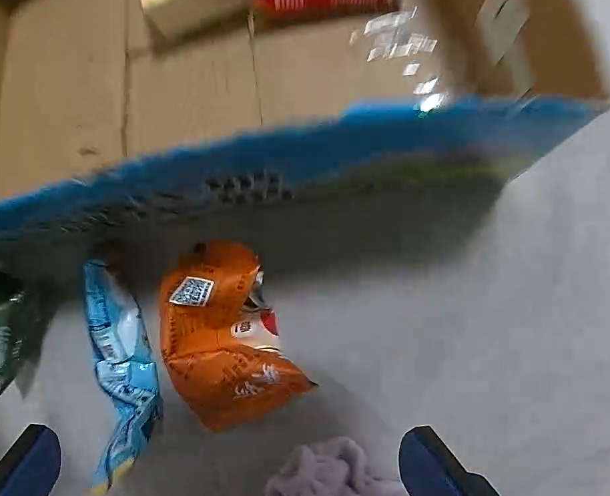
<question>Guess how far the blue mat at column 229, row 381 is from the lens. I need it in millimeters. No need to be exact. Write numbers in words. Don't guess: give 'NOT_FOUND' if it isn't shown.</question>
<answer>NOT_FOUND</answer>
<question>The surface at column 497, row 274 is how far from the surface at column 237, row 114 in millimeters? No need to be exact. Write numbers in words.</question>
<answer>One hundred fifty-seven millimetres</answer>
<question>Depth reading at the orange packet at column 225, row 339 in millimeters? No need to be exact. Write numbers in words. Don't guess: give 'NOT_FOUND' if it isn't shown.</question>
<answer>One hundred seventy-eight millimetres</answer>
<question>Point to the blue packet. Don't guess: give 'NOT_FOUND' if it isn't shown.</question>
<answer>column 122, row 366</answer>
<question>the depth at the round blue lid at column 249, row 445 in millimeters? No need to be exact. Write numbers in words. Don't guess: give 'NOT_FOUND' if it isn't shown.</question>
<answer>NOT_FOUND</answer>
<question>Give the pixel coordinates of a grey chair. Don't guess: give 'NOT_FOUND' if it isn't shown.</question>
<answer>NOT_FOUND</answer>
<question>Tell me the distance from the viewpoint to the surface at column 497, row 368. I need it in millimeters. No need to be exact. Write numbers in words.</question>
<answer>One hundred eighty-seven millimetres</answer>
